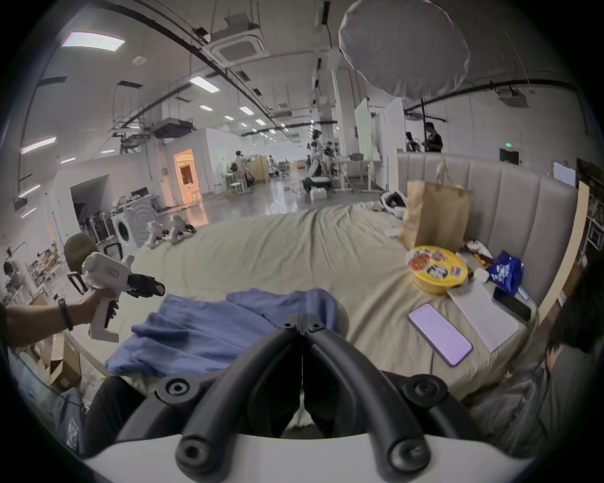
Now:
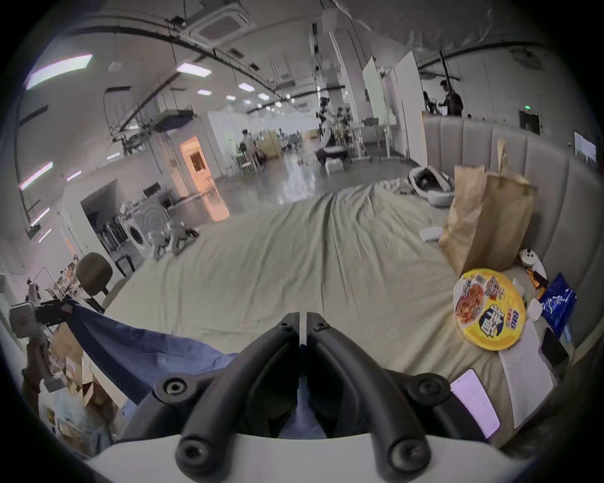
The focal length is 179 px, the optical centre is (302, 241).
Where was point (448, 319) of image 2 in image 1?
[404, 277]
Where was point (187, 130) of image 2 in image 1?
[183, 141]
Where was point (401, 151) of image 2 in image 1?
[381, 185]
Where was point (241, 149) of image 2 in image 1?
[232, 169]
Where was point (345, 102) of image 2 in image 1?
[335, 137]
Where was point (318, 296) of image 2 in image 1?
[308, 265]
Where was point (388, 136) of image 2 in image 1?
[371, 171]
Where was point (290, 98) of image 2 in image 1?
[284, 127]
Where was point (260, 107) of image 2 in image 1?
[254, 131]
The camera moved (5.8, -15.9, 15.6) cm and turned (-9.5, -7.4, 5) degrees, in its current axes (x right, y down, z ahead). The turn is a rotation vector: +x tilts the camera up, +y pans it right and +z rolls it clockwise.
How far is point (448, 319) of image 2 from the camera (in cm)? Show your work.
Match in image 1: (404, 277)
Lens distortion: too large to triangulate
Depth ≈ 26.7 cm
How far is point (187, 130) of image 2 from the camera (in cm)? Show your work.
Match in image 1: (183, 141)
Lens distortion: too large to triangulate
Depth ≈ 553.5 cm
